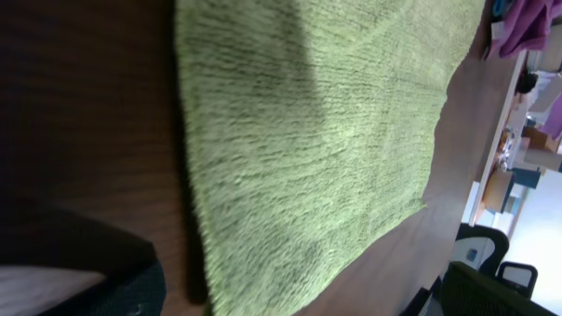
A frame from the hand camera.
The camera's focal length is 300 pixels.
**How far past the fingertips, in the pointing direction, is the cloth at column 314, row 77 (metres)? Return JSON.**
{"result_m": 0.070}

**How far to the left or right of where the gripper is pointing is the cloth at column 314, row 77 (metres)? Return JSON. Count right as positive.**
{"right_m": 0.008}

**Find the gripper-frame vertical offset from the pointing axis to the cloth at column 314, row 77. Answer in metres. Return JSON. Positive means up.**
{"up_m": 0.049}

